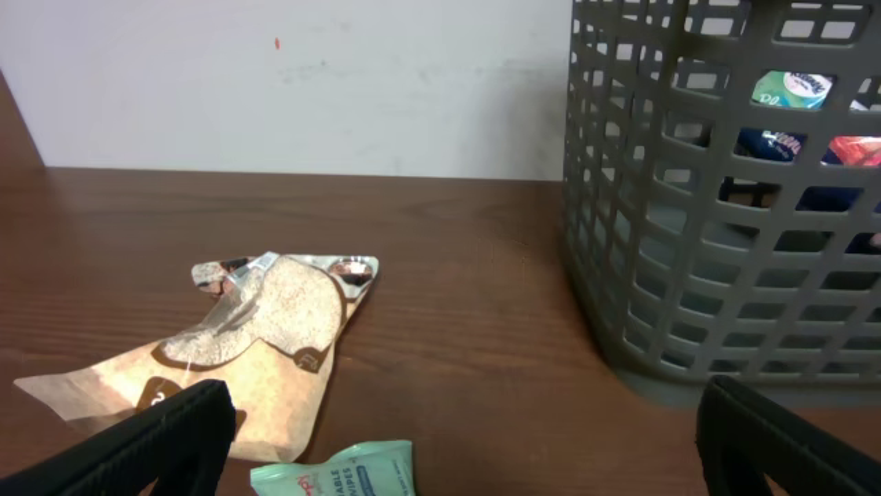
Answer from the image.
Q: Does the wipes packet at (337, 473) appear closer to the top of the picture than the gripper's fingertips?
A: No.
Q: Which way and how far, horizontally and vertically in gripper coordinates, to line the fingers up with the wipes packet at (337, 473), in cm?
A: Left 5.2 cm, down 12.6 cm.
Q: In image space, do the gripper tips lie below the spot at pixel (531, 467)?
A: No.
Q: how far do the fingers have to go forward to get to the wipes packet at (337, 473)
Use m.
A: Roughly 0.079 m.
